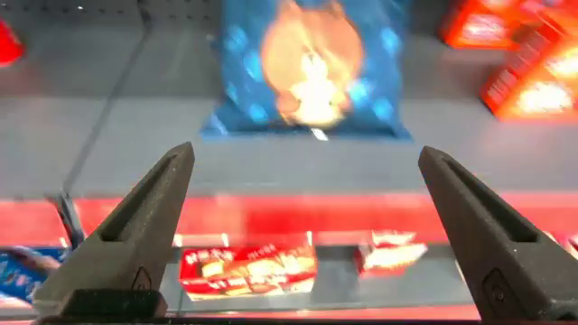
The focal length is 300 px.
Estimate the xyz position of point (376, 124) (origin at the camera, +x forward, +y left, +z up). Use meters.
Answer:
(0.301, -0.090, 0.040)

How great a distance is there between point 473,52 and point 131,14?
0.496 m

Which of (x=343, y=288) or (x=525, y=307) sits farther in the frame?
(x=343, y=288)

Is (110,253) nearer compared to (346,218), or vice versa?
(110,253)

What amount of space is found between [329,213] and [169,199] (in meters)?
0.186

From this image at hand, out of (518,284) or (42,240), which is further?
(42,240)

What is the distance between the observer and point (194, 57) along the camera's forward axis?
0.384 metres

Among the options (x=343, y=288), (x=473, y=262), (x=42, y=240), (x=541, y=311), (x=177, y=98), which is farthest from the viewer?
(x=343, y=288)

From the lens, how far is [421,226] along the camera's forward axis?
0.277m

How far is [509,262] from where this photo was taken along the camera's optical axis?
0.074m

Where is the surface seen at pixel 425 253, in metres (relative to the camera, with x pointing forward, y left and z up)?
(0.653, -0.305, -0.200)

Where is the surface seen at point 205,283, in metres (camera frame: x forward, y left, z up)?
(0.515, 0.145, -0.210)

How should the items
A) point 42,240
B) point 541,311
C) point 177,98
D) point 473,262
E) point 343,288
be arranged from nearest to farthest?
point 541,311, point 473,262, point 42,240, point 177,98, point 343,288

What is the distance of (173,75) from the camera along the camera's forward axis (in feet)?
1.175

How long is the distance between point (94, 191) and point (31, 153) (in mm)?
85

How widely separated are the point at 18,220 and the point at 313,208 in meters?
0.247

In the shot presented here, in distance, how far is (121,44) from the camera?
0.393 m

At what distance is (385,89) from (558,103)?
0.199 meters

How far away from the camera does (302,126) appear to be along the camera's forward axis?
29.7cm

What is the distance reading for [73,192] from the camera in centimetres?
24.6

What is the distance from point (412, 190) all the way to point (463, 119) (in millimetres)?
132

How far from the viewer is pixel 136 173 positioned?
0.860ft

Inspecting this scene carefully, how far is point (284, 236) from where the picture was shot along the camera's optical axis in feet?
0.900
